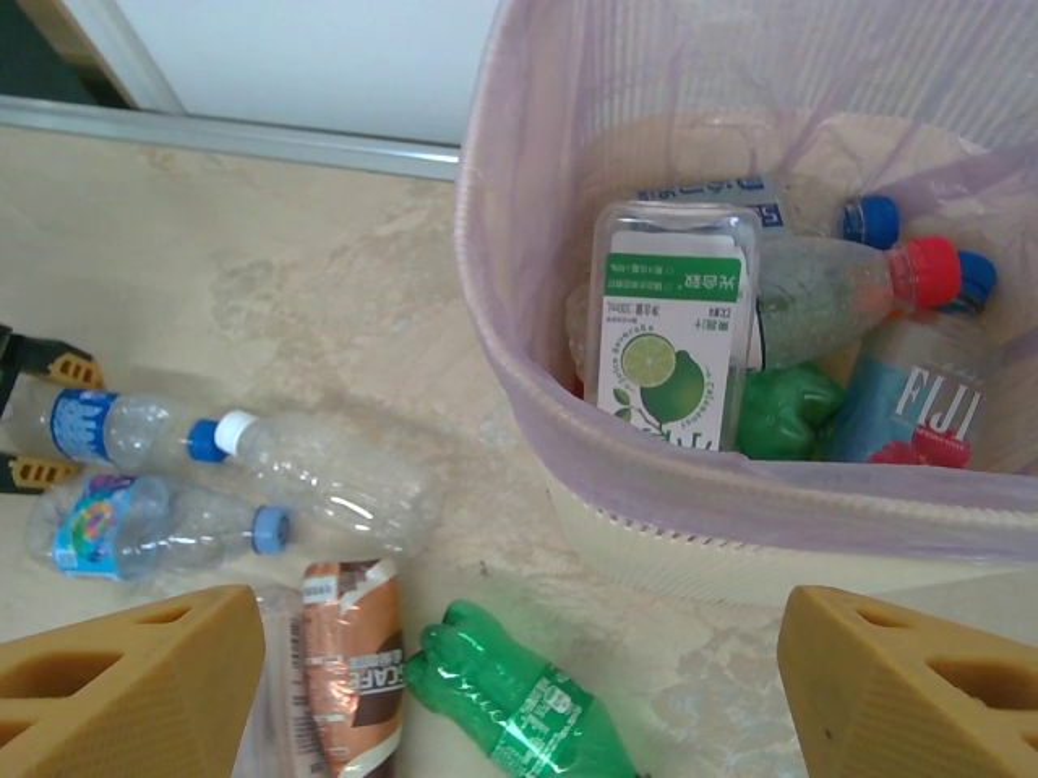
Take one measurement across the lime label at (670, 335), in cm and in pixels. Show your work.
True size ≈ 5.2 cm
Opposite edges: (602, 325), (732, 345)
Size in pixels = √((732 − 602)² + (345 − 325)²) = 132 px
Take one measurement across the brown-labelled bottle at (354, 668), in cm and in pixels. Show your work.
True size ≈ 5.4 cm
Opposite edges: (304, 672), (401, 666)
Size in pixels = √((401 − 304)² + (672 − 666)²) = 97 px
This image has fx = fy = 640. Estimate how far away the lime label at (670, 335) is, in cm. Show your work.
Depth = focal length × true size / size in pixels = 640 × 5.2 / 132 = 25.2 cm
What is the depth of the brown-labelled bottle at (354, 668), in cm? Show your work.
Depth = focal length × true size / size in pixels = 640 × 5.4 / 97 = 35.6 cm
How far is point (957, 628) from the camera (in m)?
0.077
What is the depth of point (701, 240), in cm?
24.9
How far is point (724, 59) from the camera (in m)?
0.288
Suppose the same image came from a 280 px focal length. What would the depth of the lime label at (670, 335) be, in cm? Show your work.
Depth = focal length × true size / size in pixels = 280 × 5.2 / 132 = 11.0 cm
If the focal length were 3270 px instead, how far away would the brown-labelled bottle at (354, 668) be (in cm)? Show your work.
Depth = focal length × true size / size in pixels = 3270 × 5.4 / 97 = 182.0 cm
